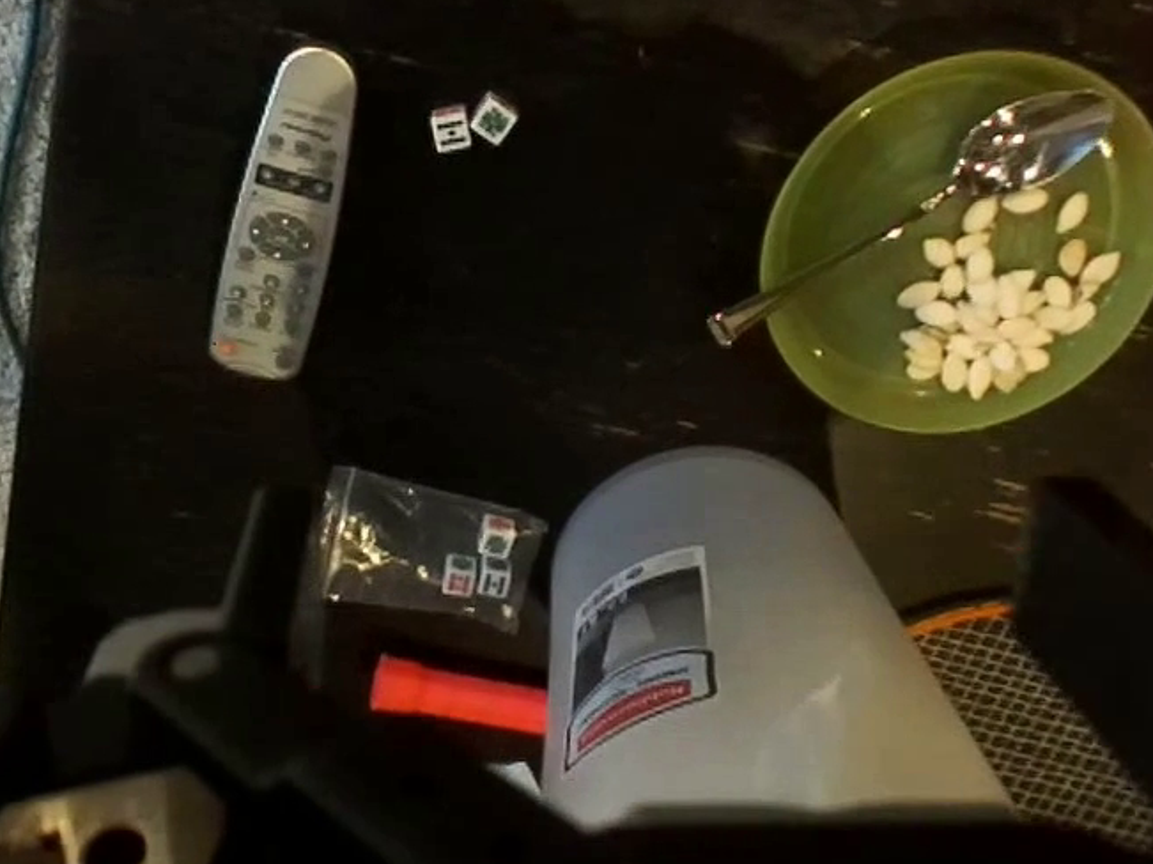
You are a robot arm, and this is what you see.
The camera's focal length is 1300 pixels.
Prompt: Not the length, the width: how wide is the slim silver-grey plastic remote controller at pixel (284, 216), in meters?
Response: Roughly 0.048 m

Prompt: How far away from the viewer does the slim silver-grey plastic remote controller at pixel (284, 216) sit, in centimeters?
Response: Roughly 59.4 cm

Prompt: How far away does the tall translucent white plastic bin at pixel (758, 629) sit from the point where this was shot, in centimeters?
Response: Roughly 48.6 cm

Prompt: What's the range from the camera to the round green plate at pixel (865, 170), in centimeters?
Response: Roughly 60.0 cm

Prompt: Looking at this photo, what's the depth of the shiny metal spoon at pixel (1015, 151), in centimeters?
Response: Roughly 58.0 cm

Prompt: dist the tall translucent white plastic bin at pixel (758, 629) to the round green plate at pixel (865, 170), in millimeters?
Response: Roughly 234 mm

